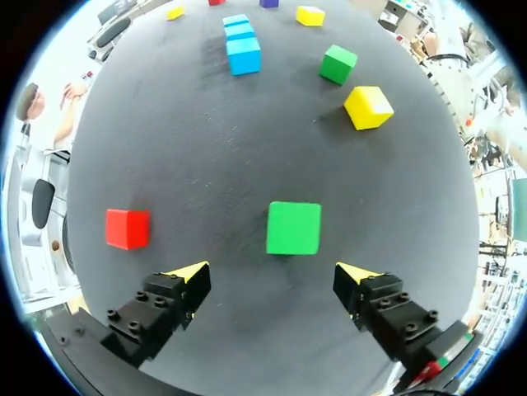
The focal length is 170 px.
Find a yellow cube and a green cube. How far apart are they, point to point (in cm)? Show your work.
Yellow cube: at (366, 105), depth ≈ 11.0 cm
Green cube: at (293, 222), depth ≈ 9.9 cm
Offset in the image plane ≈ 11.2 cm
Depth offset = 11.0 − 9.9 = 1.1 cm
Total distance = √(offset in the image plane² + depth offset²) = √(11.2² + 1.1²) = 11.3 cm
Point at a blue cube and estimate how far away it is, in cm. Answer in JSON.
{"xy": [248, 58], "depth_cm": 12.1}
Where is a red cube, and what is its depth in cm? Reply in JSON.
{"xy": [127, 226], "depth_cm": 9.7}
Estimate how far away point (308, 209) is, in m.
0.100
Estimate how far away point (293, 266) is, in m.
0.125
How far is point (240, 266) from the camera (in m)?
0.124
